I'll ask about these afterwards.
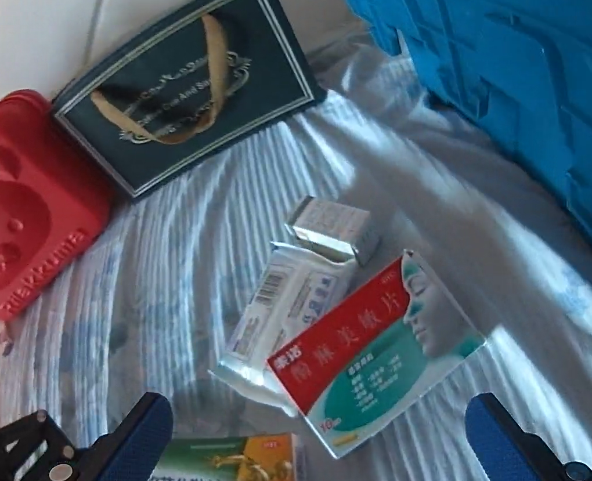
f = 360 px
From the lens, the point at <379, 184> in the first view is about 28.4 centimeters away.
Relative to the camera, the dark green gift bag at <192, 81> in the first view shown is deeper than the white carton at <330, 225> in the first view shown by 9.9 centimeters.
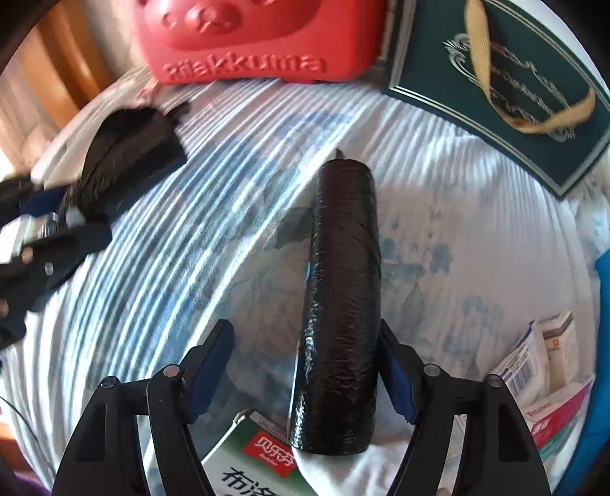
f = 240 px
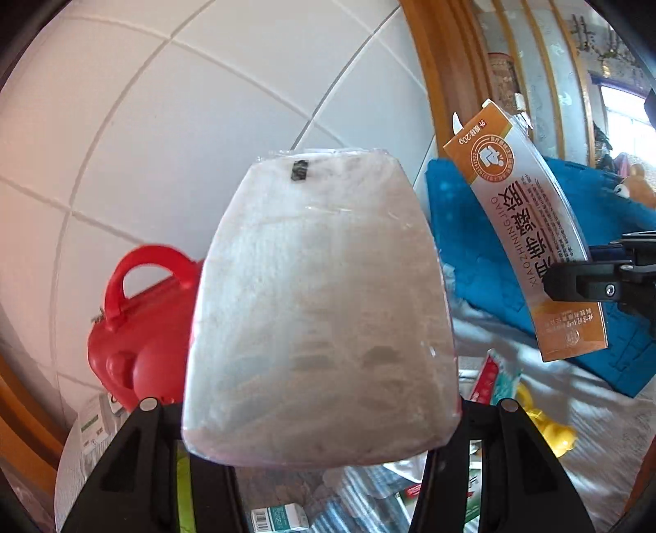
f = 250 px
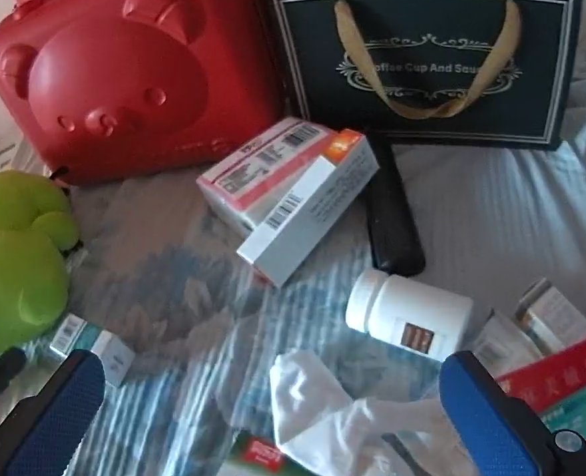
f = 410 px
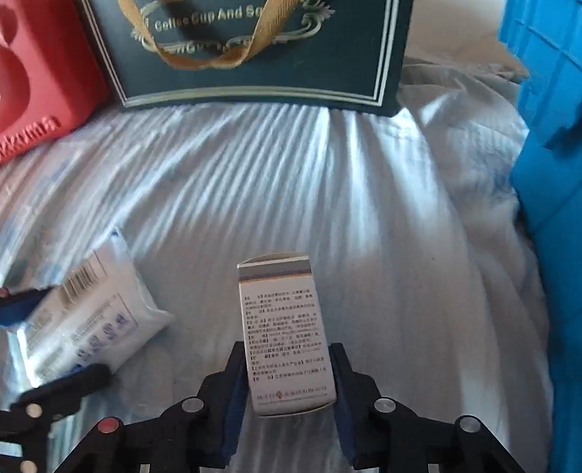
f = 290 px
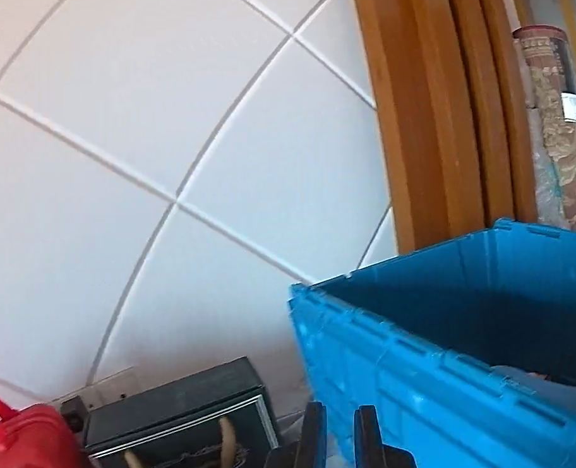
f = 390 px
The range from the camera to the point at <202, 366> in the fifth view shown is 11.9 centimeters.
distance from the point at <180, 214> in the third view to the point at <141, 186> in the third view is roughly 10.8 centimeters
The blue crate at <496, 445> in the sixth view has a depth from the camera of 17.7 centimeters.
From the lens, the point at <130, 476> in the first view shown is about 7.3 centimeters away.
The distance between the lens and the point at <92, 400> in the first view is 28.6 centimeters.
